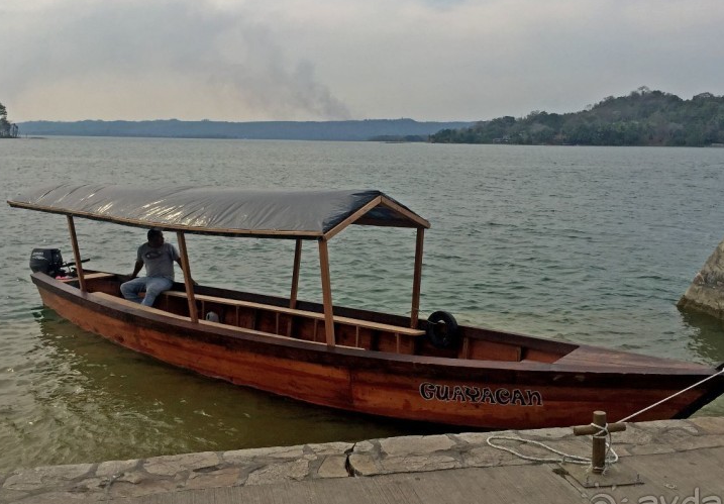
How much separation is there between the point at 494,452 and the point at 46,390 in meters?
6.88

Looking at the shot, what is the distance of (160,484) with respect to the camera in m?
4.74

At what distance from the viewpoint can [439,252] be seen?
2280cm

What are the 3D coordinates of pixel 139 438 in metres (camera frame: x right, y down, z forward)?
(-2.55, 2.15, 8.10)

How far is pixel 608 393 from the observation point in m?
6.83

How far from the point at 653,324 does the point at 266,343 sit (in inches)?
337

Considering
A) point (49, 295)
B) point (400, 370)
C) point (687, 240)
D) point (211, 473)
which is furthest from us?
point (687, 240)

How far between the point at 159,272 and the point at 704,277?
10.5 m

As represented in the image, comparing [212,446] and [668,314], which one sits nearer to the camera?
[212,446]

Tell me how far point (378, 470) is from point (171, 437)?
4.00 metres

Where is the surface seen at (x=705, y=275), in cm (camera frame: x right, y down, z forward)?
(688, 47, 1408)

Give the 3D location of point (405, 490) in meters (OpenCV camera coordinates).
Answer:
(0.29, 1.58, 4.66)

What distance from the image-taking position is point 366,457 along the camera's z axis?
5.14 m

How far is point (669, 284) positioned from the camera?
17470 mm

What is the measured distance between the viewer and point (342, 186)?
54.8 m

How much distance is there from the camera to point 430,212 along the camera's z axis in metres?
35.4

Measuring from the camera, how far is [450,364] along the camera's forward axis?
7387 mm

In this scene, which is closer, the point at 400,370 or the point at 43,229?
the point at 400,370

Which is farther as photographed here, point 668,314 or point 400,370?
point 668,314

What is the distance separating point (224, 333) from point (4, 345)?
4.86 meters

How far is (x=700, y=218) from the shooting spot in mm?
33006

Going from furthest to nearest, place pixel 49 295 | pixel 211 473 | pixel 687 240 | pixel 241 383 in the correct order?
1. pixel 687 240
2. pixel 49 295
3. pixel 241 383
4. pixel 211 473

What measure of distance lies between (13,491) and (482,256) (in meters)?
18.5
